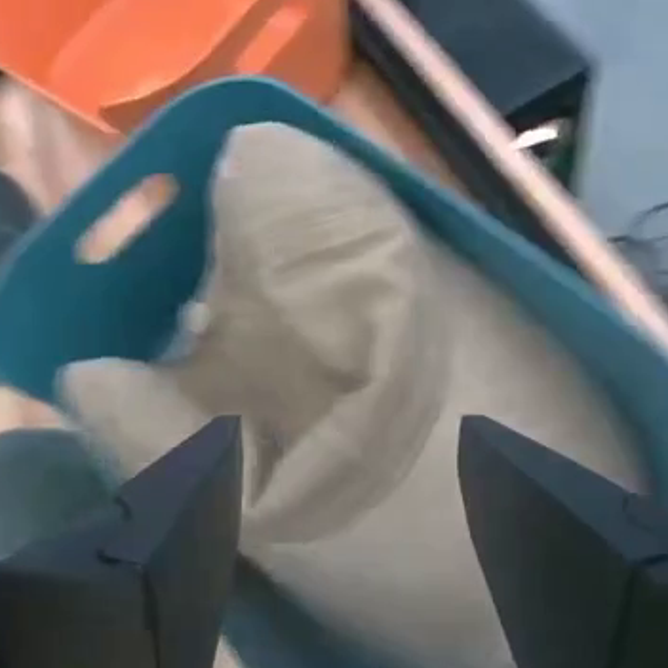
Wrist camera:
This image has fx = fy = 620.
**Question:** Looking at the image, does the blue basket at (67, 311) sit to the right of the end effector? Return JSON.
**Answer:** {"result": false}

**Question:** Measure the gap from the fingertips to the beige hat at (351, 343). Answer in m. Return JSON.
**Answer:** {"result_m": 0.120}

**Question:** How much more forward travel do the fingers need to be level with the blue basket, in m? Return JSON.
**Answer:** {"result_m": 0.205}

